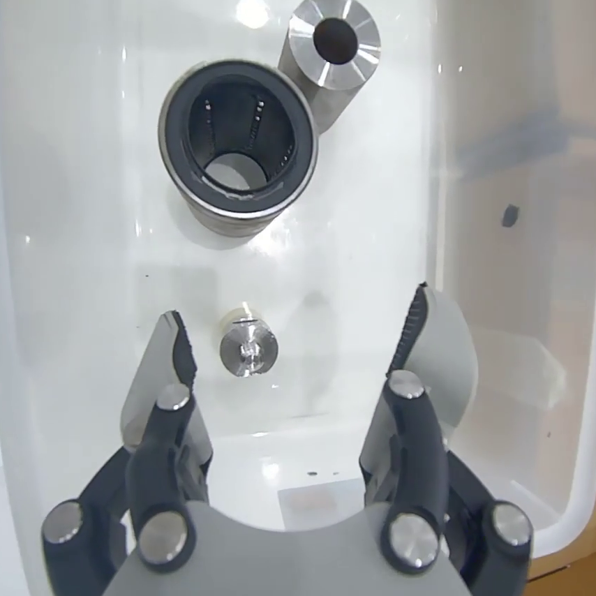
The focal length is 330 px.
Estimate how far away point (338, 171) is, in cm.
18.4
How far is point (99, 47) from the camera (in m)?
0.15
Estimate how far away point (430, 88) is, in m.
0.19
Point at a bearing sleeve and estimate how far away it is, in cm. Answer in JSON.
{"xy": [238, 145], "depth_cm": 15.9}
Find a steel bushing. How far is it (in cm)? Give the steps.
Location: (335, 45)
Edge pixels: (288, 26), (362, 86)
Size in pixels = sqrt((362 - 288)^2 + (86 - 26)^2) = 95 px
Real size: about 3.6 cm
Distance from the camera = focal length * real size / size in pixels = 330 * 3.6 / 95 = 12.5 cm
